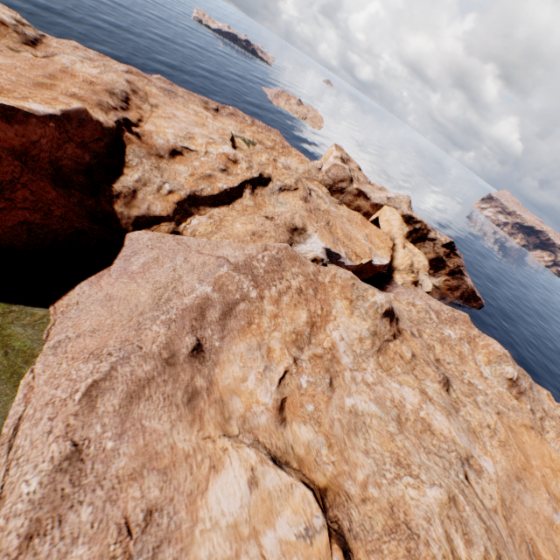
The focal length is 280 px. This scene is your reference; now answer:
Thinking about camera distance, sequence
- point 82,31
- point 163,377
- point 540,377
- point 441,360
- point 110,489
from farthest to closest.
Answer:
1. point 82,31
2. point 540,377
3. point 441,360
4. point 163,377
5. point 110,489

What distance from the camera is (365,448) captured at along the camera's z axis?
1786 centimetres

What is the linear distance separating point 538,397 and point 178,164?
192 feet

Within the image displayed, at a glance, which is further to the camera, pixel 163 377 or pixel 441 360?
pixel 441 360

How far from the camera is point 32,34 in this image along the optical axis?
30.4 m

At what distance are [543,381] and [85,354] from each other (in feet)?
278

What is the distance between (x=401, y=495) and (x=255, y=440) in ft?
28.1

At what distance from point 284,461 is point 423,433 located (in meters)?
11.6

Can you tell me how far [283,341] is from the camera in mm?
20219

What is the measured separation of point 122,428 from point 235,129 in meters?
52.9

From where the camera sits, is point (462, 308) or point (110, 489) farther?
point (462, 308)

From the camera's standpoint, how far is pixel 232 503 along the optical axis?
11.9 m

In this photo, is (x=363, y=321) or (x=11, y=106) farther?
(x=363, y=321)

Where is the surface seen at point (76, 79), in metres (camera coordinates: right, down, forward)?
(-19.34, -19.10, 26.62)

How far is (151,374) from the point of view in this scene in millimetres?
14008

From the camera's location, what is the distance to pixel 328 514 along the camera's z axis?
47.8ft

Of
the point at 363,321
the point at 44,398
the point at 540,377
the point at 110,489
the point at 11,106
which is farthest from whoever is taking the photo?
the point at 540,377

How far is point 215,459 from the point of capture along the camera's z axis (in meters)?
12.8

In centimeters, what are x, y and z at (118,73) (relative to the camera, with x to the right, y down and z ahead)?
(-1904, -2441, 3303)

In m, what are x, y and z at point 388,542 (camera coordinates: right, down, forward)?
(5.36, 13.05, 13.90)

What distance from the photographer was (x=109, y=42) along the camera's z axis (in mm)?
70500

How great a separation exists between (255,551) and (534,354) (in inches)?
3372

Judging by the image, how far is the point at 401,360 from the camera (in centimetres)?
2608
